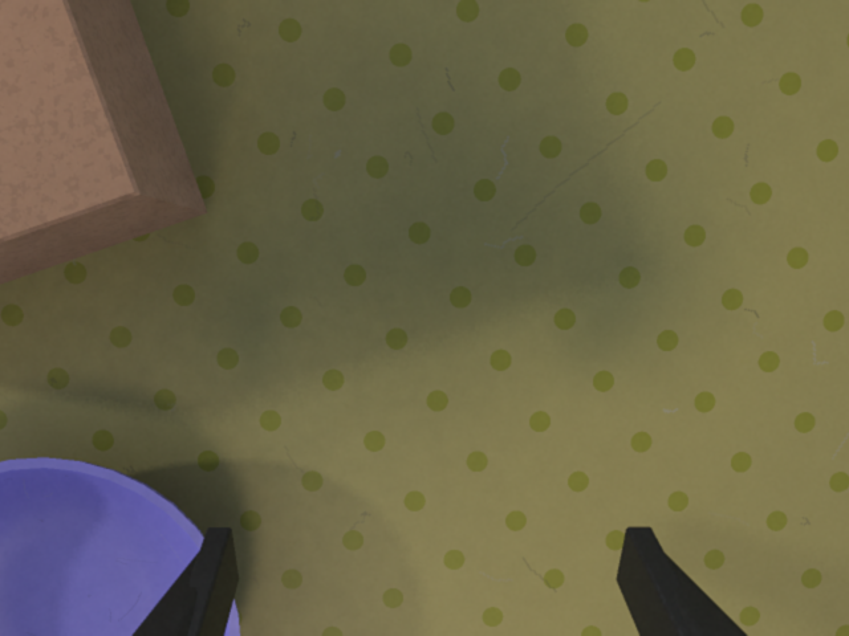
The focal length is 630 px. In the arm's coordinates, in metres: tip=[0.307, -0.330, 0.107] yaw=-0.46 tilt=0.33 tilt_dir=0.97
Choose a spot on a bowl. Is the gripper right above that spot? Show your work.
Bowl: at (28, 555)
Spot straight below the gripper: (405, 465)
Error right in the image ~ -0.125 m
Error up in the image ~ -0.027 m
Image right, in the arm's axes = (cos(yaw), sin(yaw)) = (cos(-0.46), sin(-0.46)) = (0.896, -0.444)
Image up, in the arm's axes = (-sin(yaw), cos(yaw)) = (0.444, 0.896)
Move = error right * image right + error up * image up = -0.125 * (0.896, -0.444) + (-0.027) * (0.444, 0.896) = (-0.124, 0.031) m
Target = tip + move = (0.307, -0.330) + (-0.124, 0.031) = (0.183, -0.299) m
Distance to move = sqrt((-0.124)**2 + 0.031**2) = 0.128 m
Lined up (within 0.02 m)? 0.128 >= 0.02, so no
